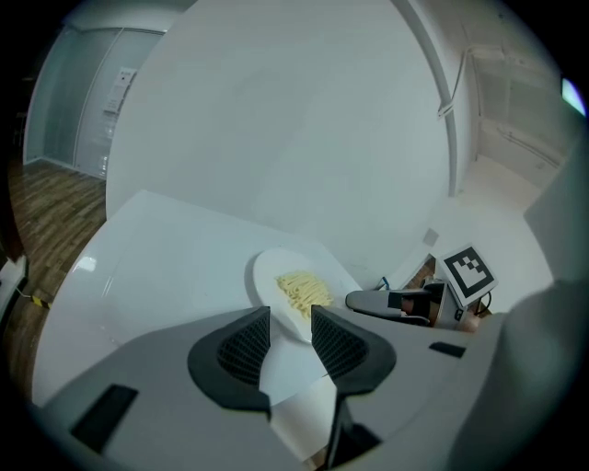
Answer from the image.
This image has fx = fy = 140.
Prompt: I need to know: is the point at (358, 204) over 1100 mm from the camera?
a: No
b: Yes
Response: a

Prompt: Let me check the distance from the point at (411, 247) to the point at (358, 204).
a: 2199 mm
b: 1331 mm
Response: b

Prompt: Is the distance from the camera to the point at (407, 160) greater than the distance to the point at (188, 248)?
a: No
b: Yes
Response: b

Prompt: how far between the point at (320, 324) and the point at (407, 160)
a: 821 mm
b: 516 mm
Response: a

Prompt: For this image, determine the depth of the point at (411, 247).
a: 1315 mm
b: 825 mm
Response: a

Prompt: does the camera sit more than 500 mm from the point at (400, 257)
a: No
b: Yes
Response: b

